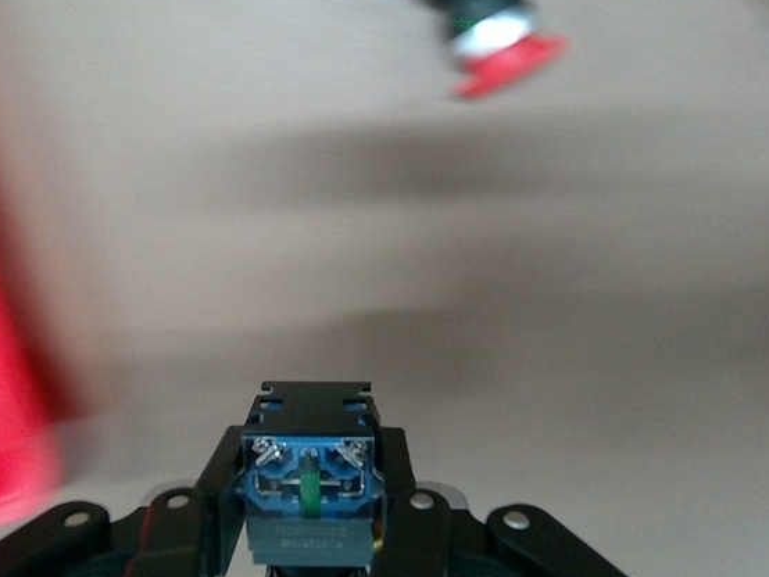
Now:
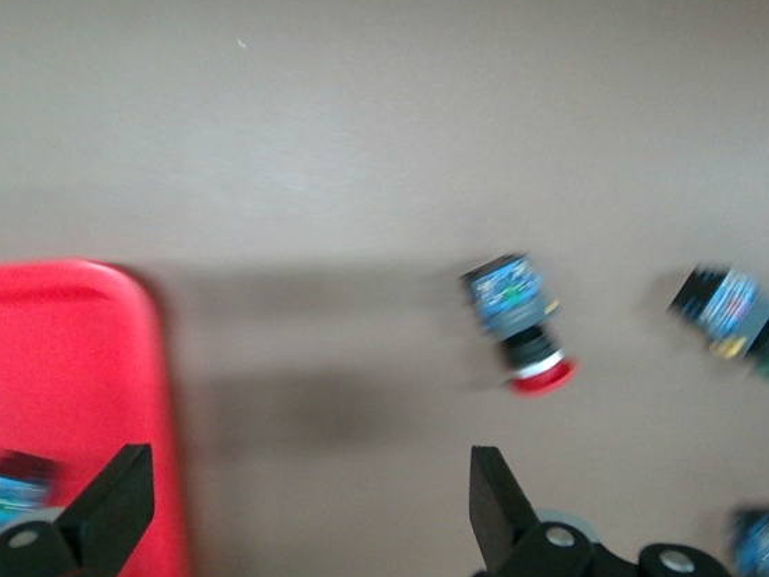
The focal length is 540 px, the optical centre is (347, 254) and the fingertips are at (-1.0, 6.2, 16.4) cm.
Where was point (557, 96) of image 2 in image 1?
out of view
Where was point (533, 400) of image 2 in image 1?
[491, 99]
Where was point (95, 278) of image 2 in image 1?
out of view
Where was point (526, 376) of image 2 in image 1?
[477, 55]
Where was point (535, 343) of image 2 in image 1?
out of view
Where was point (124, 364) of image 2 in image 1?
out of view
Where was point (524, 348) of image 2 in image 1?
[474, 9]
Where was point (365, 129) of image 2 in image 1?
out of view
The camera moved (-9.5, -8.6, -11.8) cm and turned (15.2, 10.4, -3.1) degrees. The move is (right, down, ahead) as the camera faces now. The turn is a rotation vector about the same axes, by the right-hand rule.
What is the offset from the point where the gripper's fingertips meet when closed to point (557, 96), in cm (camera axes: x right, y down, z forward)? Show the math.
Match in image 1: out of view, so can't triangulate
Estimated depth ≈ 32.8 cm
Right of the camera ≈ 12.9 cm
Down from the camera ≈ -9.7 cm
Offset = (right, down, depth) − fingertips = (12.9, -9.7, 32.8) − (-1.0, 6.2, 16.4) = (13.9, -15.9, 16.4) cm
Between the fingers? no
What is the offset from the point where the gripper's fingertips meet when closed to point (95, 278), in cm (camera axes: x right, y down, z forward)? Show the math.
Match in image 1: out of view, so can't triangulate
Estimated depth ≈ 29.9 cm
Right of the camera = (x − centre x) × depth / focal length = (95 − 347) × 29.9 / 540 = -14.0 cm
Down from the camera = (y − centre y) × depth / focal length = (278 − 254) × 29.9 / 540 = 1.3 cm
Offset = (right, down, depth) − fingertips = (-14.0, 1.3, 29.9) − (-1.0, 6.2, 16.4) = (-13.0, -4.9, 13.5) cm
Between the fingers? no
